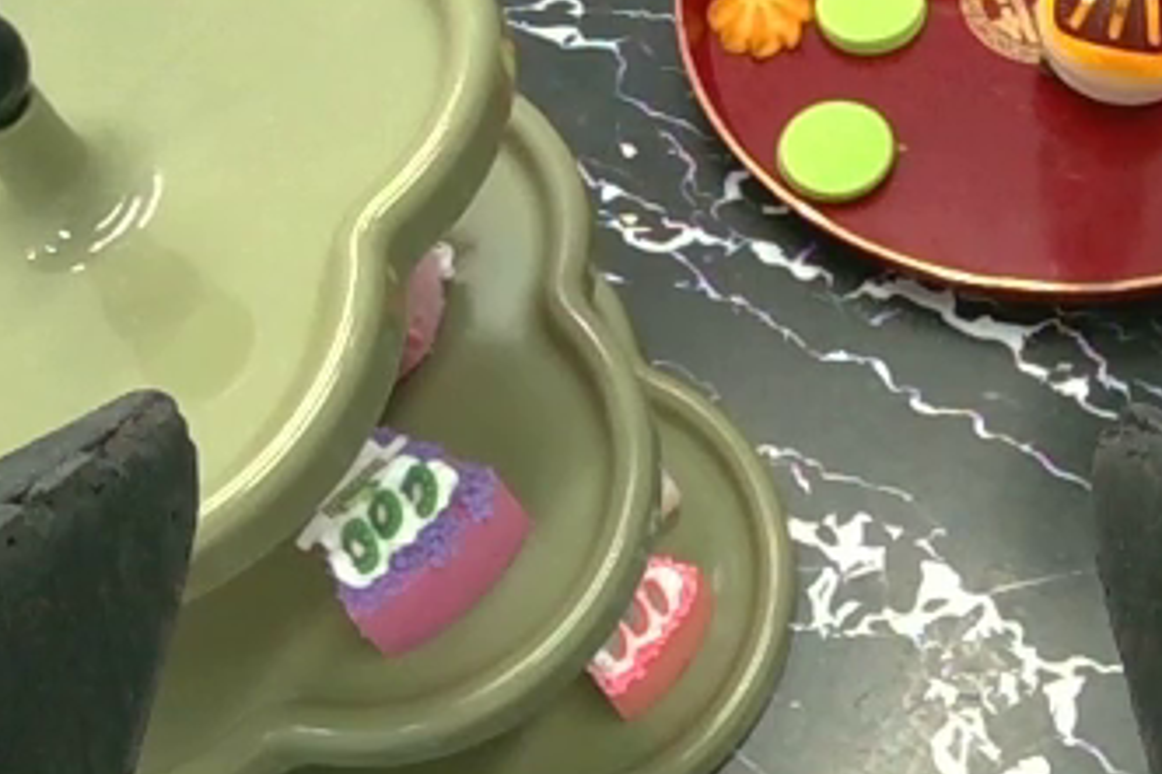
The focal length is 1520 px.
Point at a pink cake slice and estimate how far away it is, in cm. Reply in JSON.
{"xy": [414, 530], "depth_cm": 36.1}
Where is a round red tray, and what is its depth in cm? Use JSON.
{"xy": [1055, 194], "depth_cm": 56.7}
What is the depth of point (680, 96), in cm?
62.6
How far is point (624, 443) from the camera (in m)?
0.393
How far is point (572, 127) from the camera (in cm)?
62.6
